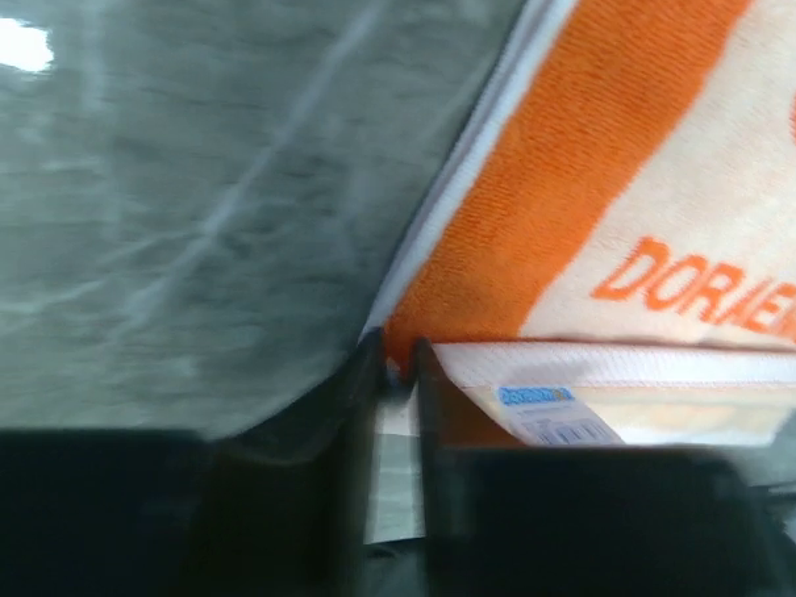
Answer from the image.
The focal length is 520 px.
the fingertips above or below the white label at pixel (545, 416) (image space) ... Above
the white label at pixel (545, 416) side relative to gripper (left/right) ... Right
